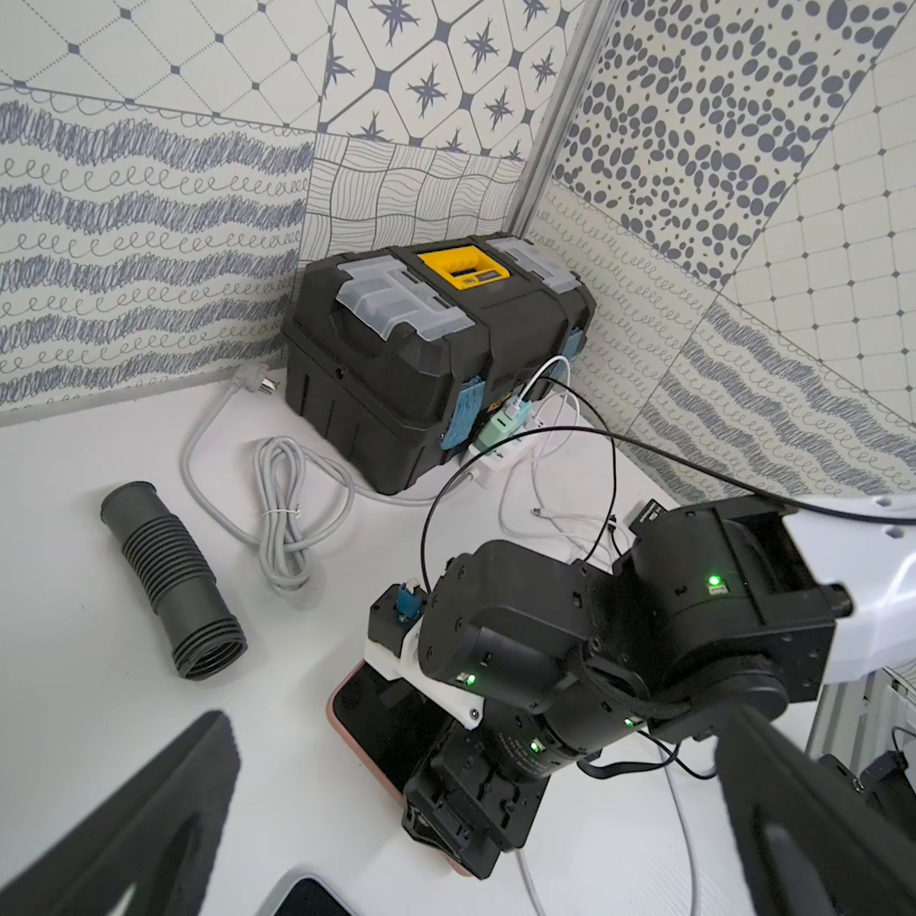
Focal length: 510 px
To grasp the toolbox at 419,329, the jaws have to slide left.
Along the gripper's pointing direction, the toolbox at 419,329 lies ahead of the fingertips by 42.3 cm.
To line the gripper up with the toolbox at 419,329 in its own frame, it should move 5.6 cm to the left and 4.0 cm down.
